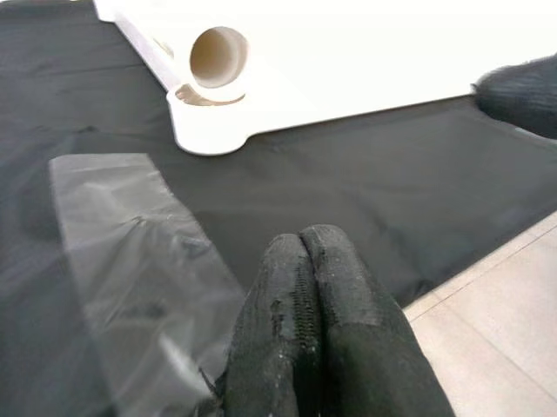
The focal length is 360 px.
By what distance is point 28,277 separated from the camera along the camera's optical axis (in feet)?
0.531

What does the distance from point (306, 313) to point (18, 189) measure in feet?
0.712

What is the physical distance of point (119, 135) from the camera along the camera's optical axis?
0.271 metres

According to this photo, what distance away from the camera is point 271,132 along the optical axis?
302 millimetres

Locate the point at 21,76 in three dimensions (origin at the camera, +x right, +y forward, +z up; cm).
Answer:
(-25.2, 34.1, 13.0)

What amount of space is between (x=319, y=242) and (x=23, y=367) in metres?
0.129

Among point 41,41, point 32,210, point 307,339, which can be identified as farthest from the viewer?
point 41,41

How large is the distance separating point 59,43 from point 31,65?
7.5 centimetres

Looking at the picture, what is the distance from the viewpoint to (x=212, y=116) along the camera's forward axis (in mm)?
253

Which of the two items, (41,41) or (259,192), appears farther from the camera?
(41,41)

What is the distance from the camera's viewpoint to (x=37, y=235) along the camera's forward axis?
18.0 cm

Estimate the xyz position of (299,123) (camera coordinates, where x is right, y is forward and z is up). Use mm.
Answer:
(15, 314, 76)

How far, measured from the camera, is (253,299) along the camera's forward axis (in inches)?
2.70

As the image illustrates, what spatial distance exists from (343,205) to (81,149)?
0.188 m

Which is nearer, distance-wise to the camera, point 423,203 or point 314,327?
point 314,327

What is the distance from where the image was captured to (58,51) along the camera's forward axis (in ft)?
1.312

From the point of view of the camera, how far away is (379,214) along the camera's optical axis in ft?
0.792

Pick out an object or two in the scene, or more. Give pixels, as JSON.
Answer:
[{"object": "clear plastic bag", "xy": [130, 234]}]
